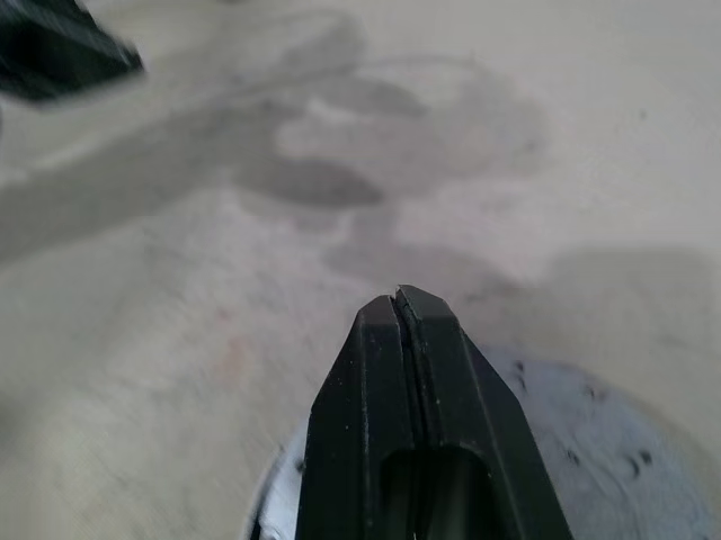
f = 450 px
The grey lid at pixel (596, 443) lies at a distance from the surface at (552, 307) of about 5.6 cm.
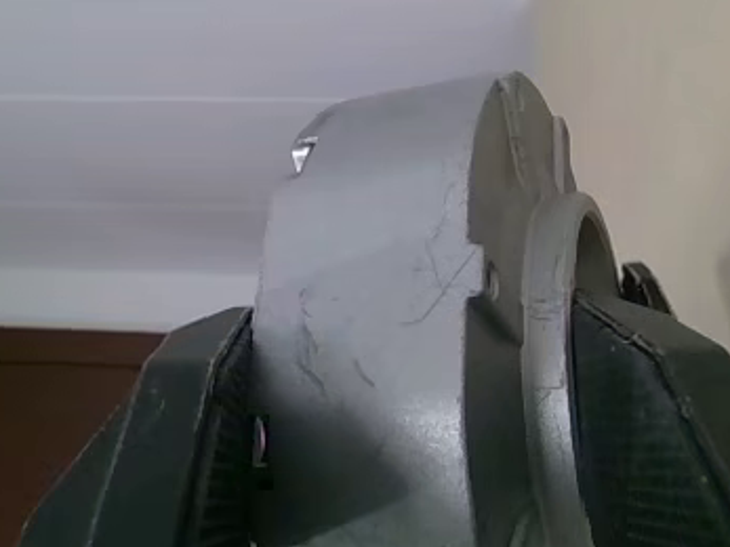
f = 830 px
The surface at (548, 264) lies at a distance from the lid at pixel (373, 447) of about 3.1 cm.
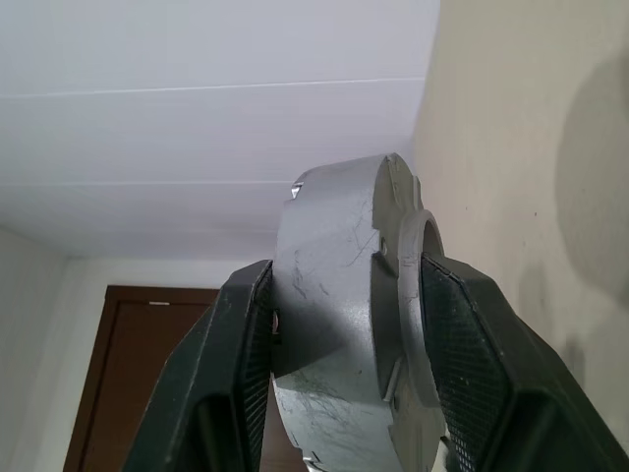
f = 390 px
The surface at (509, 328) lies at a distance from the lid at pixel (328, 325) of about 3.5 cm.
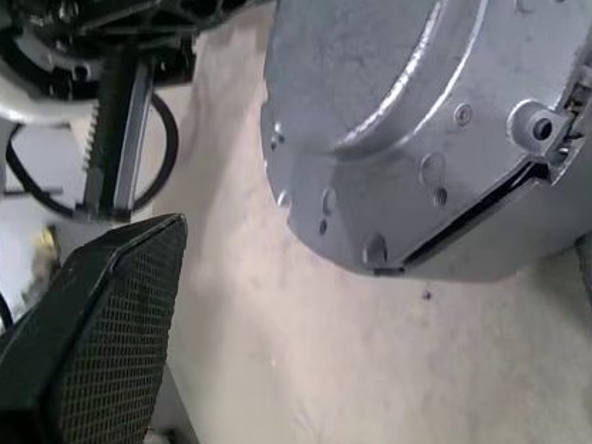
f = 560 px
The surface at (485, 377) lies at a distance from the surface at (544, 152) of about 7.4 cm.
